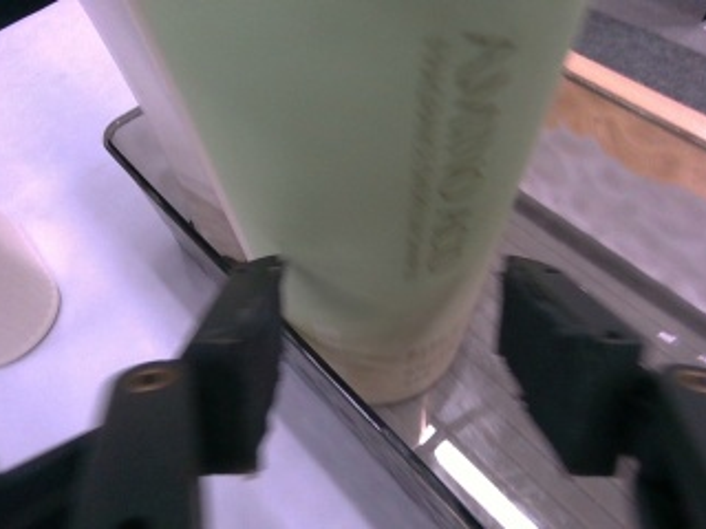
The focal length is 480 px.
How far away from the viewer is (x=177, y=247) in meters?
0.251

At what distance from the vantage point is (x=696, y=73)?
1.188 m

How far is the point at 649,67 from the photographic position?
121.2cm

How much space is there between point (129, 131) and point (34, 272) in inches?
3.54

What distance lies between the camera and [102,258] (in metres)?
0.250

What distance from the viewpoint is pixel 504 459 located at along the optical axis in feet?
0.620

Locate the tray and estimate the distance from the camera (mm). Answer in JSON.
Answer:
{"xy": [343, 391], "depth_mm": 132}

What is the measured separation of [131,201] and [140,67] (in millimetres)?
135

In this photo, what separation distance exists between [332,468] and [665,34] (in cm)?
152.8

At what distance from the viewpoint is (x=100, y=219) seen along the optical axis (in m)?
0.263

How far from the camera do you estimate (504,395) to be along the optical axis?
202 mm

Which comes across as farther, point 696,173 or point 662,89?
point 662,89

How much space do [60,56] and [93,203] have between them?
0.148 meters

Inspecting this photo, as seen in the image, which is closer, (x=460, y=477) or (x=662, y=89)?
(x=460, y=477)

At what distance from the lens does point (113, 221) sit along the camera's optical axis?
0.860 ft

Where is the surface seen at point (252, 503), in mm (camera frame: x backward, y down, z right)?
(-188, 94, -39)

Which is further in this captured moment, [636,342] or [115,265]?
[115,265]

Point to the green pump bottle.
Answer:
(358, 166)

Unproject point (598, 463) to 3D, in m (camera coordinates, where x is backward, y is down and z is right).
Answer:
(-0.076, 0.032, 0.039)
